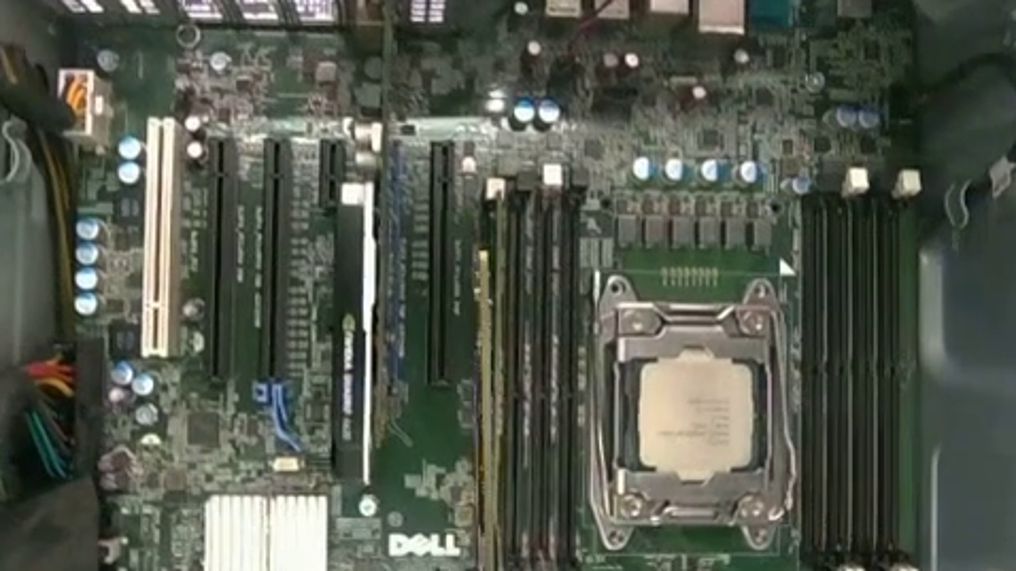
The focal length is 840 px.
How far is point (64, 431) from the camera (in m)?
0.28
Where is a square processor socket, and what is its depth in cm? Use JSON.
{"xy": [691, 448], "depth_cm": 31.2}
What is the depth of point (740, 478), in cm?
31.3
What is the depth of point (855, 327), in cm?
32.1
